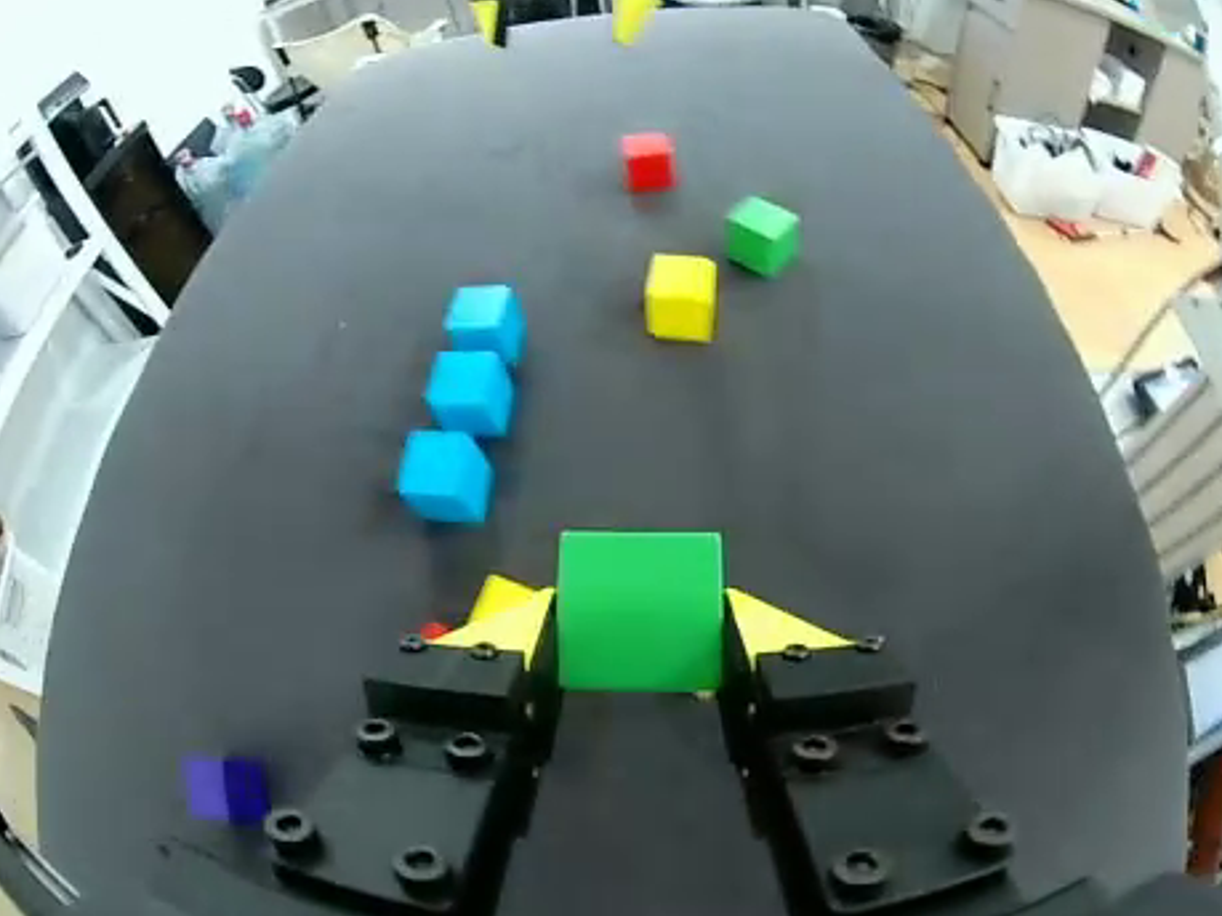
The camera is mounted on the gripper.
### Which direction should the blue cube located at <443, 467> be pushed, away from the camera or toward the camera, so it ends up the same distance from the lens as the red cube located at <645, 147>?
away from the camera

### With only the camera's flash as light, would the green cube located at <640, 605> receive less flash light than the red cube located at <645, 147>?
no

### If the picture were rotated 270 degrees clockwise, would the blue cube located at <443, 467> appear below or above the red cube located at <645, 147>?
below

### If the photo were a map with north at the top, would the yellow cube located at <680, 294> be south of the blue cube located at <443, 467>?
no

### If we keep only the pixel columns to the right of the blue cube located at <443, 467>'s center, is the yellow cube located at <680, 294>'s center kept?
yes

